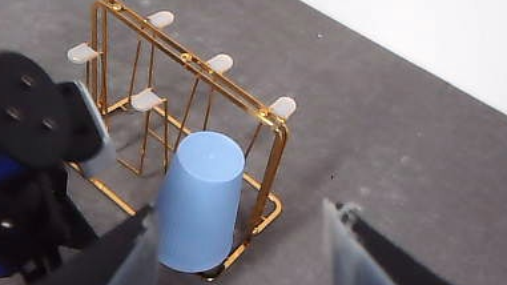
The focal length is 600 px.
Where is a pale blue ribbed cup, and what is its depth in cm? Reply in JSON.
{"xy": [197, 201], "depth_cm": 47.6}
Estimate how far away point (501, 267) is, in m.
0.65
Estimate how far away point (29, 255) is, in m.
0.37
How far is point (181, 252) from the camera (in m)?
0.51
